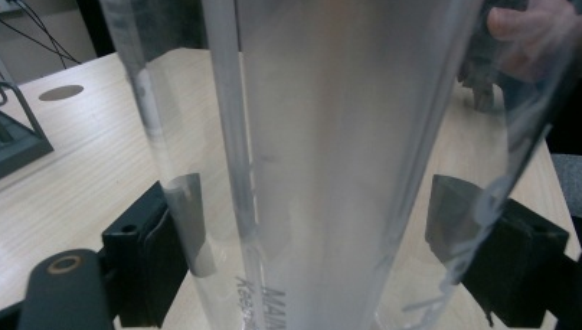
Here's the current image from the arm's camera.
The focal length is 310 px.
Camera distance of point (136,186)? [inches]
9.2
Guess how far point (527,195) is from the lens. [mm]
212
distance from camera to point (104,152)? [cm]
27.4
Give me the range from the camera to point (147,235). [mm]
68
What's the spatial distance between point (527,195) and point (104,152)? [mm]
333
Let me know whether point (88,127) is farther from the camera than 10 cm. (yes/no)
Yes.
